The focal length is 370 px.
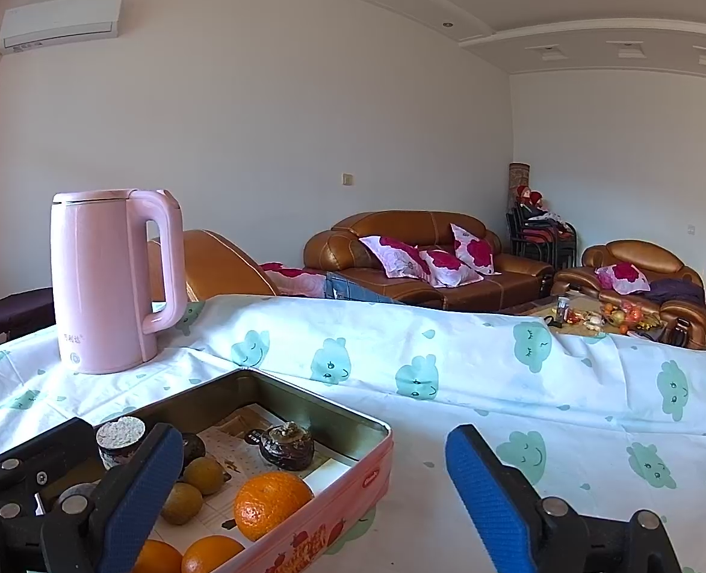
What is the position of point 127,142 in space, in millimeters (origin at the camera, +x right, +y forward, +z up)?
(-1293, 1779, 903)

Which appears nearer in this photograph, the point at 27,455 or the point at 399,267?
the point at 27,455

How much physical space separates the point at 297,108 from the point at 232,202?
33.38 inches

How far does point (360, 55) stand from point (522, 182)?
245.4 centimetres

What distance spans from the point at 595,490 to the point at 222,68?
264.9 cm

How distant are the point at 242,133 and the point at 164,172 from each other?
1.902ft

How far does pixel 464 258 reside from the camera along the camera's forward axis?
2828 mm

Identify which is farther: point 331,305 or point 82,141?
point 82,141

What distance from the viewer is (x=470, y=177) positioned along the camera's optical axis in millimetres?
3624

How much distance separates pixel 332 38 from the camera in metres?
2.477

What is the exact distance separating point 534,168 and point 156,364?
4.543 meters

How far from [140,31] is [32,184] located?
3.865ft

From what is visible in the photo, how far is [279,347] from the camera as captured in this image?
1.303 feet

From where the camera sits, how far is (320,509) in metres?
0.157

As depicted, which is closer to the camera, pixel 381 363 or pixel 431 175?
pixel 381 363

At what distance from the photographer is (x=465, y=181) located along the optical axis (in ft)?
11.726

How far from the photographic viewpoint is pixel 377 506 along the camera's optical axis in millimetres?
203

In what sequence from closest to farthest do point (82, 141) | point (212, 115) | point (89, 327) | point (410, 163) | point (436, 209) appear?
point (89, 327), point (82, 141), point (212, 115), point (410, 163), point (436, 209)

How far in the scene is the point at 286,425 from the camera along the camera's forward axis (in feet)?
0.797

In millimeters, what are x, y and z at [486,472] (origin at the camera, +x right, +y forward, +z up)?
(34, 78, -44)

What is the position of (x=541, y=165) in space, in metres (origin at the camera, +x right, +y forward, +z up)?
(2.257, 3.821, 1.477)

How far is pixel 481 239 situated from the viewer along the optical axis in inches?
129.49

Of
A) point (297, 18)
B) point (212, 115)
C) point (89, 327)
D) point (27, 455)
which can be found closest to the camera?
point (27, 455)
